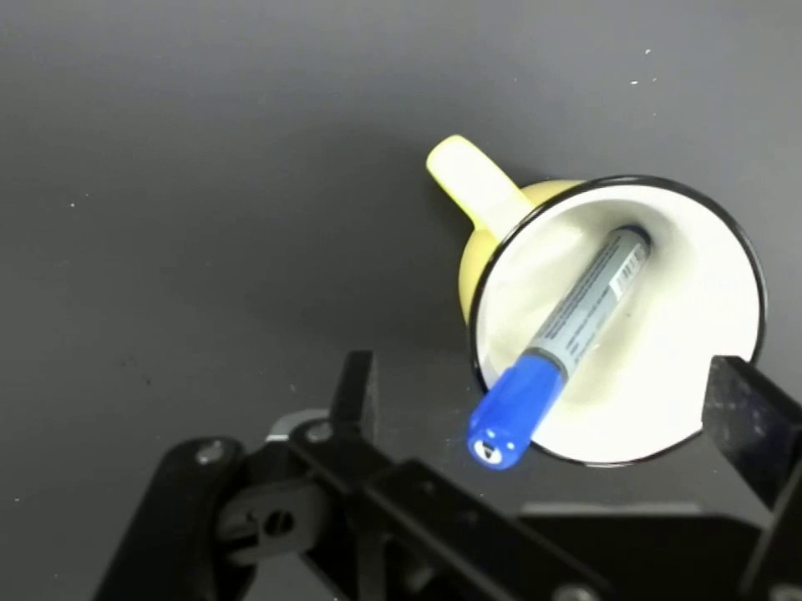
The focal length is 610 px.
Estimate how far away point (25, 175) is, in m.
0.26
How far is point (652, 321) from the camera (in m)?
0.23
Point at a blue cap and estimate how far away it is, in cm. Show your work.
Location: (517, 401)
Edge pixels: (486, 394), (537, 425)
Span in the image = √((537 - 486)² + (425 - 394)²) = 60 px
Real span ≈ 1.8 cm
Depth = focal length · real span / span in the image = 610 · 1.8 / 60 = 18.3 cm
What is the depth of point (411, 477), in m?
0.10
